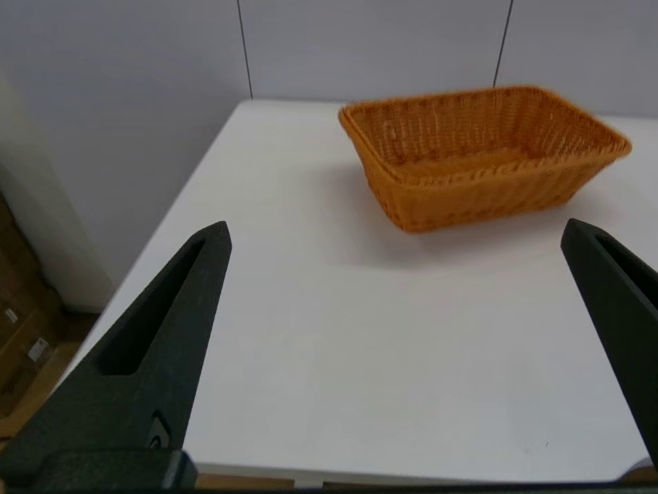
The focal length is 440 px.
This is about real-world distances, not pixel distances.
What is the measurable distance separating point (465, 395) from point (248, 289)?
0.212 meters

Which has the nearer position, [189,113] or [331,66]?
[331,66]

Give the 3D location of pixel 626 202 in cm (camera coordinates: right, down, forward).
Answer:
(35.8, -5.4, 49.9)

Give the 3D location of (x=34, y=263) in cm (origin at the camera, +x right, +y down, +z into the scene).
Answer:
(-69.9, 4.1, 111.8)

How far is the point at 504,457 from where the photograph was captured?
29.3cm

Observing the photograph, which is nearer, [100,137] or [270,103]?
[270,103]

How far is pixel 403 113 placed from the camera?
53.6 centimetres

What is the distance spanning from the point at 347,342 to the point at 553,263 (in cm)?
23.3

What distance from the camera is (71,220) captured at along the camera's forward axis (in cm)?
101.0

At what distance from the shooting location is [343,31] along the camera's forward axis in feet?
2.093

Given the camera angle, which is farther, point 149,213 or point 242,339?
point 149,213

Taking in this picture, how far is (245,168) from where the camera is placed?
57.1 centimetres

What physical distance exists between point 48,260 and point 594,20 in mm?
1219

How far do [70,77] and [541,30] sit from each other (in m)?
0.722

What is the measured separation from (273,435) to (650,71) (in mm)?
728

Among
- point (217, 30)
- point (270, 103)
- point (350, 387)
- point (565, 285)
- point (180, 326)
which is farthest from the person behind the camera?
point (270, 103)

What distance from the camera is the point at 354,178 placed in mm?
552

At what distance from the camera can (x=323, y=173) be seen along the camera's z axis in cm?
56.1

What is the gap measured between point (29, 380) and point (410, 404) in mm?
1178

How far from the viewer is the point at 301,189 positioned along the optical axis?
53.6 centimetres

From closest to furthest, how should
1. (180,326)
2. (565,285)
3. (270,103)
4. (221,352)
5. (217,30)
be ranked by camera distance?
(180,326), (221,352), (565,285), (217,30), (270,103)

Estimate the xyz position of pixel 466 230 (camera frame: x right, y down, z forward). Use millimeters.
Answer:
(152, -18, 475)

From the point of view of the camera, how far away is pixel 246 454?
0.304 m
